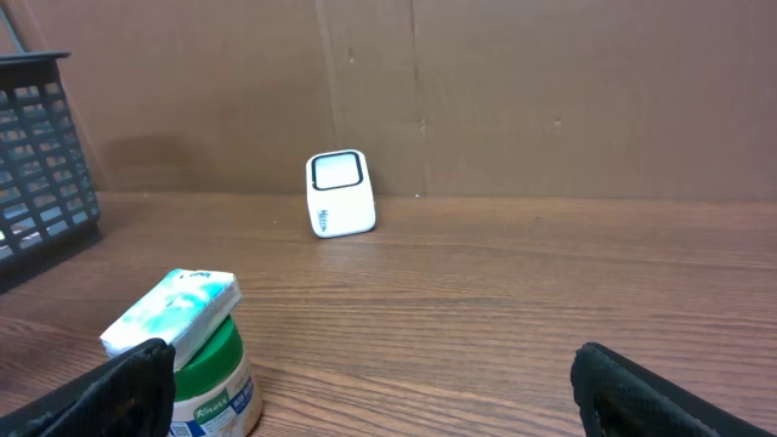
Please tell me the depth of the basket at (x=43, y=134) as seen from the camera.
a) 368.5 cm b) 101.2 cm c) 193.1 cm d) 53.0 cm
d) 53.0 cm
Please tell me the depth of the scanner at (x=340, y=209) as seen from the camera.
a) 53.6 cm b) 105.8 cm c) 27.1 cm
a) 53.6 cm
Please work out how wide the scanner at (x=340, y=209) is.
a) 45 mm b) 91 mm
b) 91 mm
